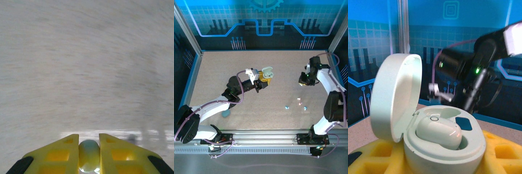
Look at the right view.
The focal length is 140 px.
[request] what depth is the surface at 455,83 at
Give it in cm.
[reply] Looking through the camera, the surface at 455,83 is about 72.9 cm away.
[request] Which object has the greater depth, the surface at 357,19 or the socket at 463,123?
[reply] Comparing how far the surface at 357,19 and the socket at 463,123 are from the camera, the farther is the surface at 357,19.
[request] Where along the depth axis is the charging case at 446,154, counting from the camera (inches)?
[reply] From where the picture was taken, the charging case at 446,154 is about 2.4 in away.
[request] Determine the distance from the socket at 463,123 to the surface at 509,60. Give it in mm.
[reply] As the crow flies, the socket at 463,123 to the surface at 509,60 is 592 mm.
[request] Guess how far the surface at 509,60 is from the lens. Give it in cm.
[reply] The surface at 509,60 lies at roughly 57.8 cm from the camera.
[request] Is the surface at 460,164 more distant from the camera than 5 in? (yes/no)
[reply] No.
